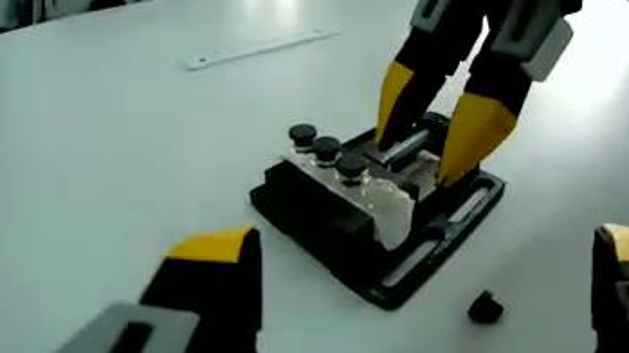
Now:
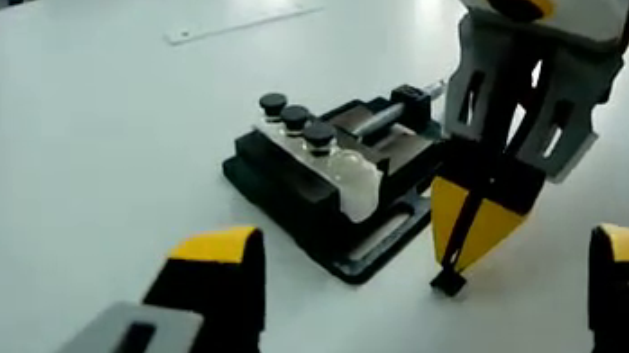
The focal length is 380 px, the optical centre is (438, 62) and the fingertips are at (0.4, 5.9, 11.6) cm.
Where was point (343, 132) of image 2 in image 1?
[372, 161]
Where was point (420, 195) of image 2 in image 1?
[448, 220]
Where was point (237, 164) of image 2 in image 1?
[265, 194]
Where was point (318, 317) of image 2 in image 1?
[353, 342]
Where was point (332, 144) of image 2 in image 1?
[364, 174]
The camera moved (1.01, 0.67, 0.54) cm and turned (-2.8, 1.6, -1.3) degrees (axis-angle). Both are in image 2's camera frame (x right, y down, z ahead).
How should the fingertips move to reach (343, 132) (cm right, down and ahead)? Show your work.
In image 1: (372, 161)
Lens distortion: too large to triangulate
Depth ≈ 24.3 cm
Right of the camera ≈ -6.3 cm
Down from the camera ≈ 4.6 cm
Offset = (right, down, depth) − fingertips = (-6.3, 4.6, 24.3) − (0.4, 5.9, 11.6) = (-6.7, -1.3, 12.7) cm
Between the fingers? no
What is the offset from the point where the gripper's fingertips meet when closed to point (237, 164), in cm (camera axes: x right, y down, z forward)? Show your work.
In image 1: (265, 194)
Lens distortion: too large to triangulate
Depth ≈ 22.5 cm
Right of the camera ≈ -13.7 cm
Down from the camera ≈ 6.9 cm
Offset = (right, down, depth) − fingertips = (-13.7, 6.9, 22.5) − (0.4, 5.9, 11.6) = (-14.1, 1.0, 10.9) cm
Between the fingers? no
